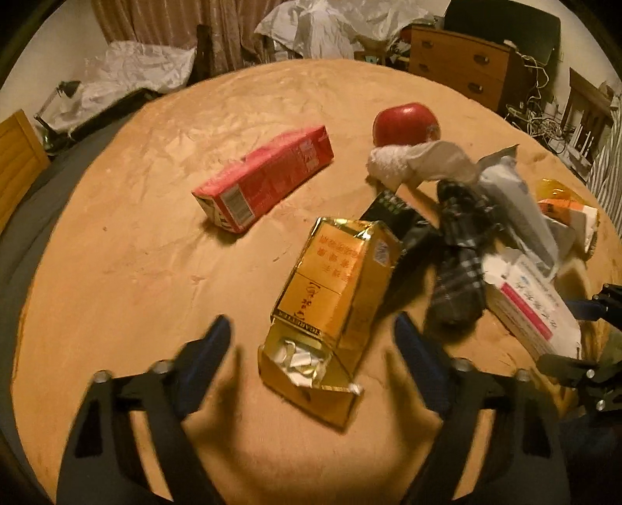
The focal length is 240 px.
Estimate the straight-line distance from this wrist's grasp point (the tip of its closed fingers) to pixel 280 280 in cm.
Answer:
4.1

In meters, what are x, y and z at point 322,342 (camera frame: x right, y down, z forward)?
(0.004, 0.036, 0.095)

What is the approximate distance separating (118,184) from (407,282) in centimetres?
43.1

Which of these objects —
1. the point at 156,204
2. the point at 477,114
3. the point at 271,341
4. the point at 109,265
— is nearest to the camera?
the point at 271,341

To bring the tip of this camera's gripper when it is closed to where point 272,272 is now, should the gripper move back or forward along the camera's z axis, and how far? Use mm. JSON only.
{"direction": "forward", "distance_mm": 34}

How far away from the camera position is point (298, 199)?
20.6 centimetres

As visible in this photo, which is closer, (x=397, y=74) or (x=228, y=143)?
(x=228, y=143)

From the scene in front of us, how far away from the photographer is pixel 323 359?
0.303 feet

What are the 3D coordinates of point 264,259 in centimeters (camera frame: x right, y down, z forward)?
(-3.5, 0.2, 17.1)

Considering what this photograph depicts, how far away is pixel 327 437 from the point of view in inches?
3.88

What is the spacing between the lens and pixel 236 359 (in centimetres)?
12.7

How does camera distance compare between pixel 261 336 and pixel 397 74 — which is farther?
pixel 397 74

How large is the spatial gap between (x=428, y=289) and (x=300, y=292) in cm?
9.6

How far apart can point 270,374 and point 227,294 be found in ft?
0.229

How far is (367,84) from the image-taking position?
499 millimetres

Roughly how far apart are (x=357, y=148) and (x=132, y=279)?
0.915ft

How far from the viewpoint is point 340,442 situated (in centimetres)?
9.6

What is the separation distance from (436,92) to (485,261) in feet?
2.048

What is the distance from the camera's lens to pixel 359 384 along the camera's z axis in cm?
11.6

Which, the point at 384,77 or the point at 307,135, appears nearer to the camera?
the point at 307,135

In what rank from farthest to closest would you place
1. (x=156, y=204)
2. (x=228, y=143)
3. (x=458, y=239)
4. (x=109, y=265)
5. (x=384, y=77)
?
1. (x=384, y=77)
2. (x=228, y=143)
3. (x=156, y=204)
4. (x=109, y=265)
5. (x=458, y=239)

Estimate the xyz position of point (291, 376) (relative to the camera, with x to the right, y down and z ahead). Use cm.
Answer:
(-0.9, 5.2, 9.3)

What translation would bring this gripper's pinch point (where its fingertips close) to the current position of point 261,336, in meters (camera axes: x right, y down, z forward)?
(-0.031, 0.014, 0.005)

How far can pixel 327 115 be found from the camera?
347 mm

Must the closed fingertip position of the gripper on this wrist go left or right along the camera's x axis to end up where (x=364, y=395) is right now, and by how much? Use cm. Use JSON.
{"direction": "right", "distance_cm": 2.8}

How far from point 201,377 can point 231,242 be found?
12.5 cm

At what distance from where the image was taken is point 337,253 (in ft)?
0.356
